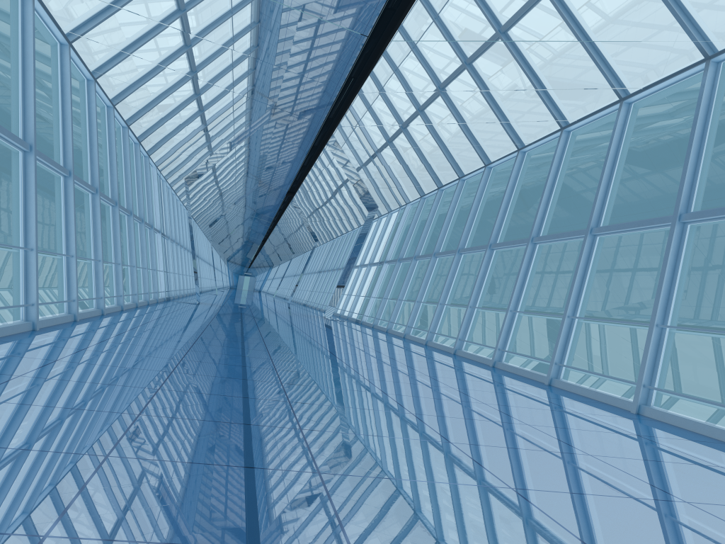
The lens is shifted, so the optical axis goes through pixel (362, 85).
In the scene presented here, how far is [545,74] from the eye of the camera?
837 cm

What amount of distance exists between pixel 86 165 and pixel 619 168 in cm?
3269

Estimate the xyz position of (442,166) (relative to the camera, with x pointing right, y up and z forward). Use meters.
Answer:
(2.04, -2.05, 15.20)

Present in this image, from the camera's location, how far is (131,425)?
11.3 ft

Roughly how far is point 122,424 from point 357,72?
529cm

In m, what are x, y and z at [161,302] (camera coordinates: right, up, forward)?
(-6.30, -6.82, 18.80)

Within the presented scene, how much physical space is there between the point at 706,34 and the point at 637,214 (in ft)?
118

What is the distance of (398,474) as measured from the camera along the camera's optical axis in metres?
3.11

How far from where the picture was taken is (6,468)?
2487 mm

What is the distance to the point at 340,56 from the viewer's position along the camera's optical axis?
738 centimetres

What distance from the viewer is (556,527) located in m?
2.59

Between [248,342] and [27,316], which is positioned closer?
[27,316]

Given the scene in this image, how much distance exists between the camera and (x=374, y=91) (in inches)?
335

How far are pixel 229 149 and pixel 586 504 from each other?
41.4ft

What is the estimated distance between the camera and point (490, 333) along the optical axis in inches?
1157

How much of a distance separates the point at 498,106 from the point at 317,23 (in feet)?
14.1

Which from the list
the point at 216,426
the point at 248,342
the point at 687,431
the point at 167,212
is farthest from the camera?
the point at 167,212

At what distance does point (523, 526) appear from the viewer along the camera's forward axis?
2552 mm

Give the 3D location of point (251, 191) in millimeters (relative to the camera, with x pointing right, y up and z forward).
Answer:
(-3707, -3561, 20055)

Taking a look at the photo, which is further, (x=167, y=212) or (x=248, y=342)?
(x=167, y=212)

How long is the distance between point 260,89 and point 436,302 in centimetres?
2370

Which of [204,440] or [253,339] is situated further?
[253,339]

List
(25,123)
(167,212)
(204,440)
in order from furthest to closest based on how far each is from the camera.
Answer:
1. (167,212)
2. (25,123)
3. (204,440)
